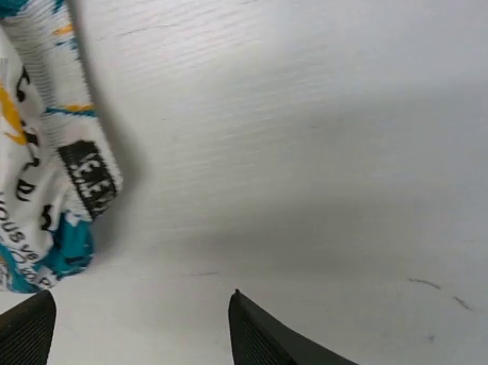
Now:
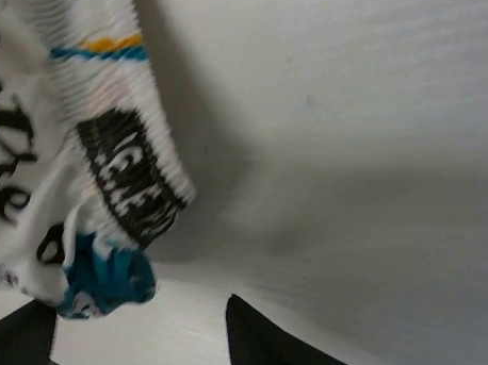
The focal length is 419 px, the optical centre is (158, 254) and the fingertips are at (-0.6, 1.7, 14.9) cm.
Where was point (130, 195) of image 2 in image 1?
[92, 185]
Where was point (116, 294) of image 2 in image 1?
[75, 255]
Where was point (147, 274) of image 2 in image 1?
[91, 243]
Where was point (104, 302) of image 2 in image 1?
[65, 265]
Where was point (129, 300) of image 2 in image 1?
[81, 260]
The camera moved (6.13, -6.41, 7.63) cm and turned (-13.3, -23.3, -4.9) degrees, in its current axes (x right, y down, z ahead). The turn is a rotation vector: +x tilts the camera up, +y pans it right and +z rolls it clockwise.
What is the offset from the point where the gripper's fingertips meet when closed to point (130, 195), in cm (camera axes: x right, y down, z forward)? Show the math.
In image 1: (92, 185)
Lens distortion: small
Corrected for the turn = (92, 185) rotated by (13.3, 23.3, 4.9) degrees = (279, 77)
Shift in x = 279 - 130 = 149 px
Pixels from centre = 279 - 158 = 121 px
Depth = (focal length × move right - pixels from centre × move ahead) / shift = (419 × 6.13 - 121 × 7.63) / 149 = (2568.47 - 923.23) / 149 = 1645.24 / 149 = 11.0 cm
Right of the camera = (x - centre x) × depth / focal length = (130 - 158) × 11.0 / 419 = -0.7 cm
Down from the camera = (y - centre y) × depth / focal length = (195 - 254) × 11.0 / 419 = -1.5 cm
From the fingertips = (right, down, depth) - fingertips = (-0.7, -1.5, 11.0) - (-0.6, 1.7, 14.9) = (-0.1, -3.2, -3.9) cm
Would the fingertips close on that exact spot? no
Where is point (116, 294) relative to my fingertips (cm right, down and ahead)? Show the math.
In image 1: (75, 255)
Lens distortion: small
Corrected for the turn = (75, 255) rotated by (13.3, 23.3, 4.9) degrees = (253, 155)
Shift in y = 155 - 294 = -139 px
Pixels from centre = 155 - 254 = -99 px
Depth = (focal length × move down - pixels from centre × move ahead) / shift = (419 × (-6.41) - (-99) × 7.63) / (-139) = (-2685.79 - (-755.37)) / (-139) = -1930.42 / (-139) = 13.9 cm
Right of the camera = (x - centre x) × depth / focal length = (116 - 158) × 13.9 / 419 = -1.4 cm
Down from the camera = (y - centre y) × depth / focal length = (294 - 254) × 13.9 / 419 = 1.3 cm
From the fingertips = (right, down, depth) - fingertips = (-1.4, 1.3, 13.9) - (-0.6, 1.7, 14.9) = (-0.8, -0.4, -1.0) cm
Would the fingertips close on that exact spot? yes
